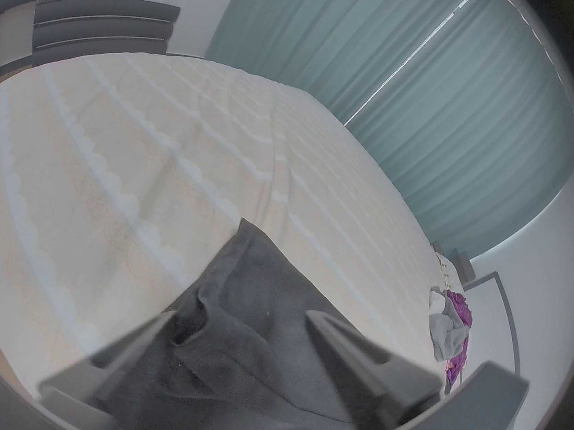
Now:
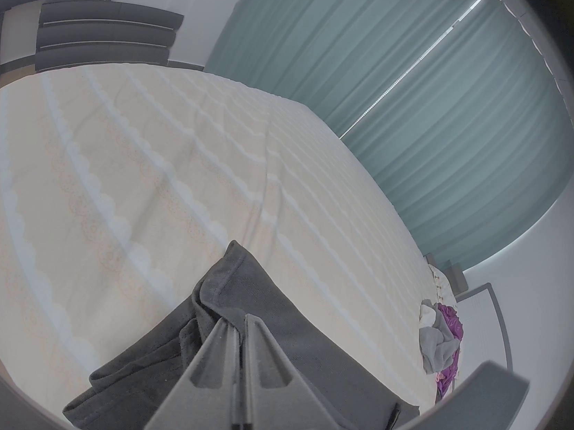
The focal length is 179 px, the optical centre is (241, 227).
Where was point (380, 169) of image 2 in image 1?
[384, 158]
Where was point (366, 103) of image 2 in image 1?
[368, 90]
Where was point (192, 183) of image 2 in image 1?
[200, 162]
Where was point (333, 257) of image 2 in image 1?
[344, 239]
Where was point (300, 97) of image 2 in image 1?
[301, 85]
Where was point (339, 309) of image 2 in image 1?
[353, 291]
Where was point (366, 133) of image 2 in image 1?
[369, 120]
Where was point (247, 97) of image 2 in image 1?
[249, 83]
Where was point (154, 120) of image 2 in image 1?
[158, 103]
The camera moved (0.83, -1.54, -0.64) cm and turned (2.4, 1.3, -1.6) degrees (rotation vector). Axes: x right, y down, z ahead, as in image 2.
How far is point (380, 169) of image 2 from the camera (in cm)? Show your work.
Same point in image 1: (384, 158)
Lens distortion: too large to triangulate
Depth ≈ 114.1 cm
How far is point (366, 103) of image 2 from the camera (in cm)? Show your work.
Same point in image 1: (368, 90)
Lens distortion: too large to triangulate
Depth ≈ 99.9 cm
